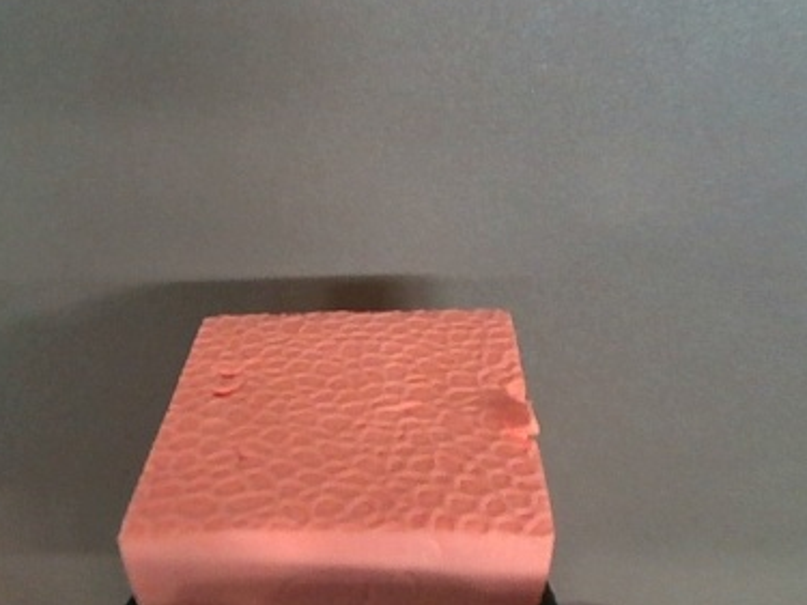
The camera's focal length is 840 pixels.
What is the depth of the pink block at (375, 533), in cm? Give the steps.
Actual size ≈ 5.8 cm
Edge pixels: (121, 541), (551, 529)
Size in the image = √((551 − 121)² + (541 − 529)²) = 430 px
Depth = focal length × actual size / size in the image = 840 × 5.8 / 430 = 11.3 cm
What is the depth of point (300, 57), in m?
0.173
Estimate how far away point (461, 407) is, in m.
0.134
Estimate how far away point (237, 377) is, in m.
0.140
